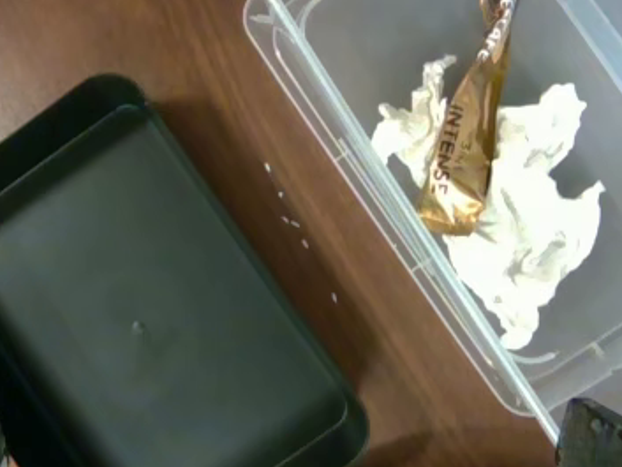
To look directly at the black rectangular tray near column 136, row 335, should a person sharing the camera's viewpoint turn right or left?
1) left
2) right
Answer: 1
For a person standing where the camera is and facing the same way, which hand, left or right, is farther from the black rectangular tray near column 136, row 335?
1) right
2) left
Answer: 1
